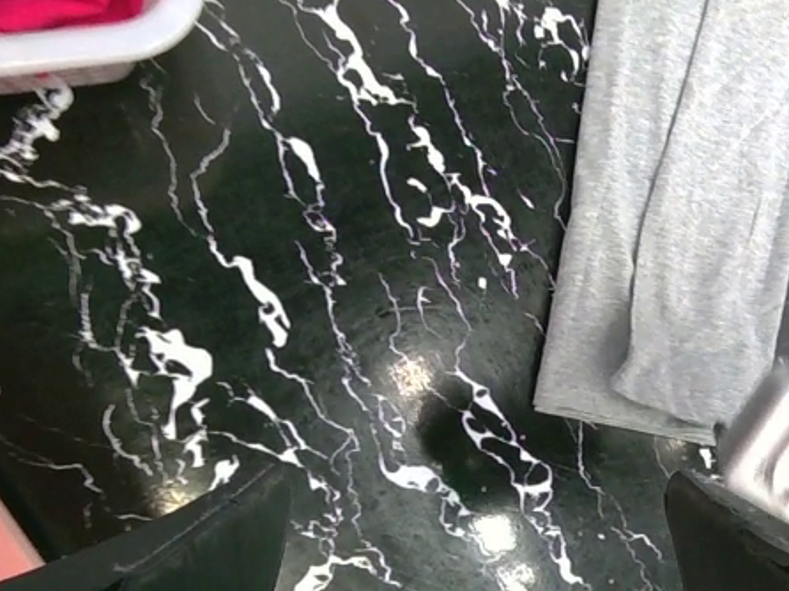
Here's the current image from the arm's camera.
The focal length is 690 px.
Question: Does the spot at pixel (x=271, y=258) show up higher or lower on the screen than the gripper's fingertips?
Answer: higher

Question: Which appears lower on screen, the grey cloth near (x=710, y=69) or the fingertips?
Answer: the fingertips

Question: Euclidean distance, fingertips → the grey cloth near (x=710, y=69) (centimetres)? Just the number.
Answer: 42.1

